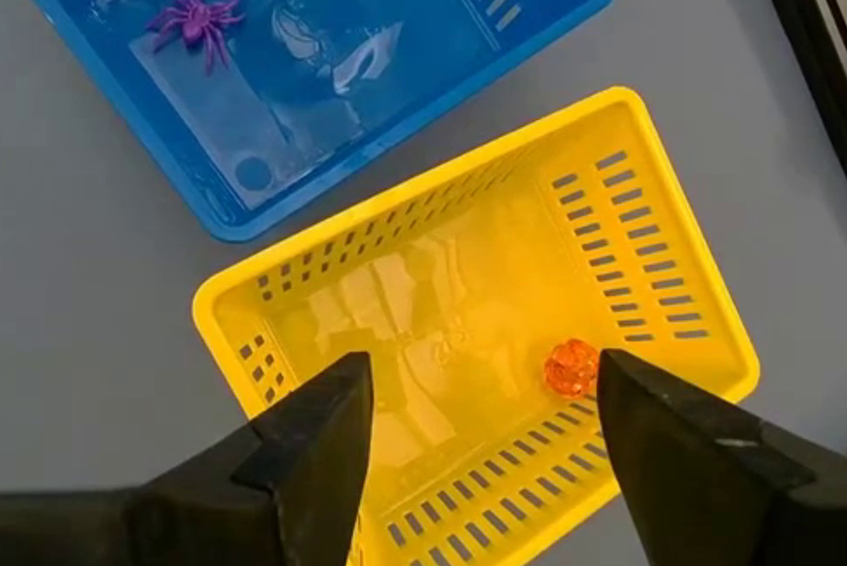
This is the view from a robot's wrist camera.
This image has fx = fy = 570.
Input: Is the gripper's horizontal pixel coordinate larger or smaller than the purple spider's, when x is measured from the right edge of the camera image?
Output: smaller
Input: Would cropping away the left half of this picture keep the purple spider in view?
Output: no
